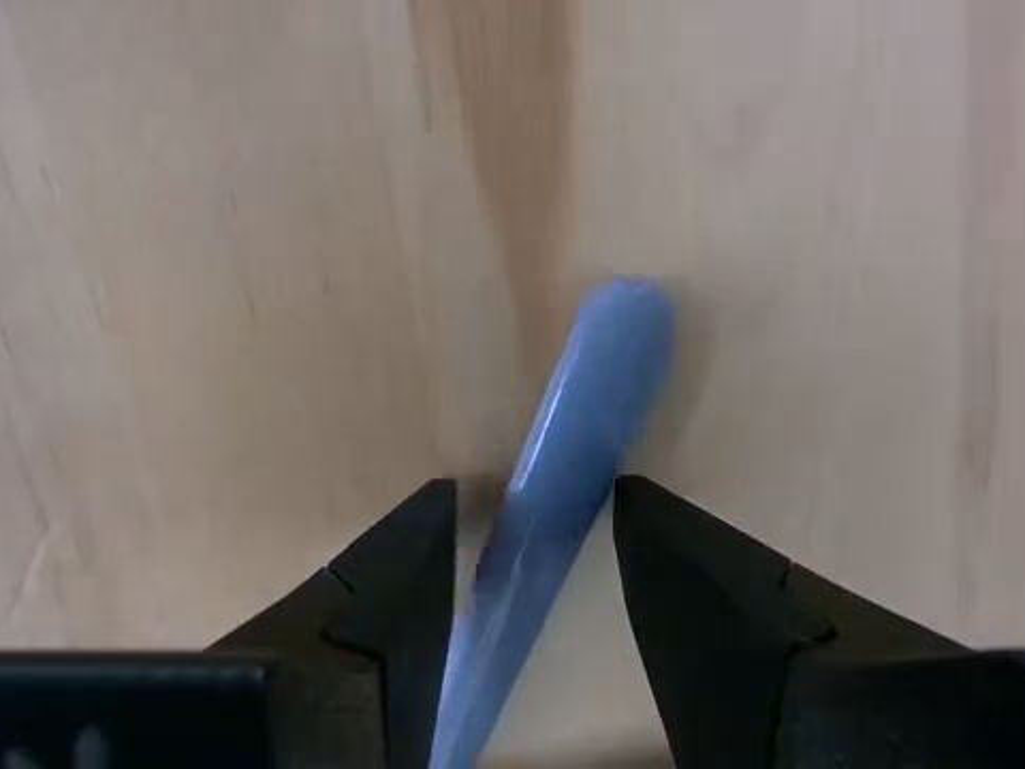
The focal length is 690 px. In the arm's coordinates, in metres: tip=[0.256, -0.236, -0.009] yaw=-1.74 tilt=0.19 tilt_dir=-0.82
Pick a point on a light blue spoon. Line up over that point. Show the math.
Light blue spoon: pixel (566, 438)
Spot straight below the gripper: (543, 510)
Error right in the image ≈ 0.004 m
Error up in the image ≈ 0.012 m
Image right, in the arm's axes = (cos(yaw), sin(yaw)) = (cos(-1.74), sin(-1.74)) = (-0.168, -0.986)
Image up, in the arm's axes = (-sin(yaw), cos(yaw)) = (0.986, -0.168)
Move = error right × image right + error up × image up = 0.004 × (-0.168, -0.986) + 0.012 × (0.986, -0.168) = (0.011, -0.006) m
Goal = tip + move = (0.256, -0.236) + (0.011, -0.006) = (0.267, -0.242) m
Distance to move = √(0.011² + (-0.006)²) = 0.013 m
Already lined up (within 0.02 m)? 0.013 < 0.02, so yes
